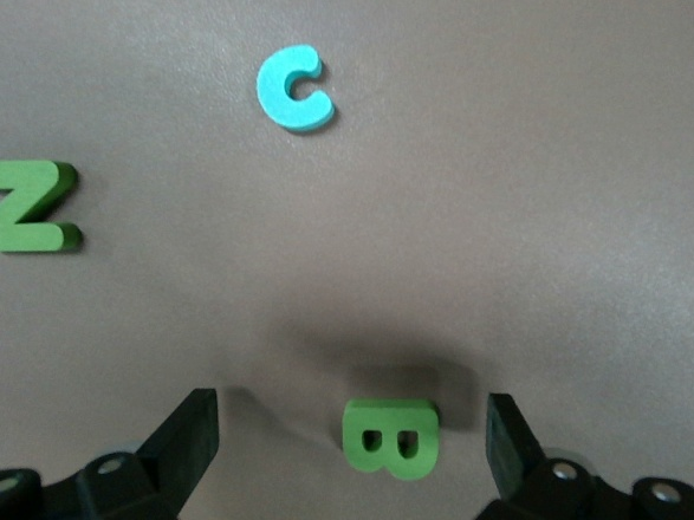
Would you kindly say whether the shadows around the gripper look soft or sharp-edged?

The shadows around the gripper look soft and blurred.

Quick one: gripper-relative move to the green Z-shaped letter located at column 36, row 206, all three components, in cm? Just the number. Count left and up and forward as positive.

+10, +7, -1

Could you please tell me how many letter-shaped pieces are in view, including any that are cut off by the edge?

There are three letter-shaped pieces in view.

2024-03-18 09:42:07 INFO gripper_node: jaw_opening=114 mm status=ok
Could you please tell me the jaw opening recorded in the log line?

The recorded jaw opening is 114 mm.

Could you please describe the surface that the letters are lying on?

The letters are lying on a plain, smooth, greyish surface with a slight sheen.

